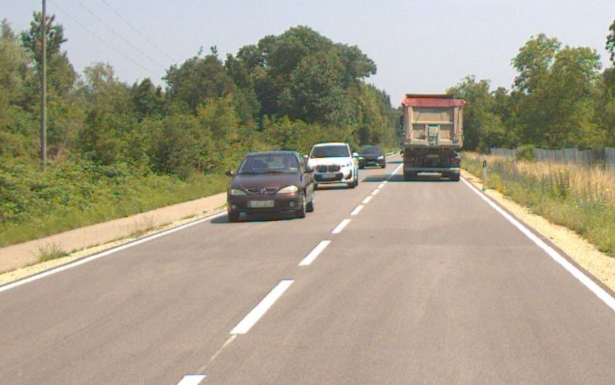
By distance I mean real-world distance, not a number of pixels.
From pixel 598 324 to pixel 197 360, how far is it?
11.9 ft

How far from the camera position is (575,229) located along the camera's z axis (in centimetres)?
2454

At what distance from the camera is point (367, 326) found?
10.9m

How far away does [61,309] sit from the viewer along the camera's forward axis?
13.0 meters

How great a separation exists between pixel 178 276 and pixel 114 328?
4.52 meters

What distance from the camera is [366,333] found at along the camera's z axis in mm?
10477

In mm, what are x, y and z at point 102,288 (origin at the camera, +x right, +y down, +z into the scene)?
(-2318, 1037, 14969)

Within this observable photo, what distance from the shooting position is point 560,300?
41.3 feet

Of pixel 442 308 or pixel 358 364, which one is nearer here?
pixel 358 364

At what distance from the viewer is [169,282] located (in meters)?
15.3

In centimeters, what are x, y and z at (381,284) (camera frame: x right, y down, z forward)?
(81, 96, 1405)

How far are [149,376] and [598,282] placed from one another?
22.7 ft

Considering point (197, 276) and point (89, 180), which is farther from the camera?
point (89, 180)

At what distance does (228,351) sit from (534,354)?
228 centimetres

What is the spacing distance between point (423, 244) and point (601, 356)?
10.7 metres

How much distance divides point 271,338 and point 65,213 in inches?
873

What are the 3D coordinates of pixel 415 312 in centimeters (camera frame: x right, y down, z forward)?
(100, 106, 1182)

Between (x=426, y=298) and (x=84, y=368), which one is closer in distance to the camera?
(x=84, y=368)

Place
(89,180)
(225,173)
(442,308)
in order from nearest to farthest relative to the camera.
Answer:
(442,308)
(89,180)
(225,173)

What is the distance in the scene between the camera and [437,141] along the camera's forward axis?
53.0 meters

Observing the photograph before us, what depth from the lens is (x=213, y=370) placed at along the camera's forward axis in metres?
8.95

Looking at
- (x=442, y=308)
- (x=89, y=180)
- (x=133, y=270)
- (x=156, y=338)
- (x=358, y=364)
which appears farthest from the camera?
(x=89, y=180)

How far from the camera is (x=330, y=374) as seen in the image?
28.4ft
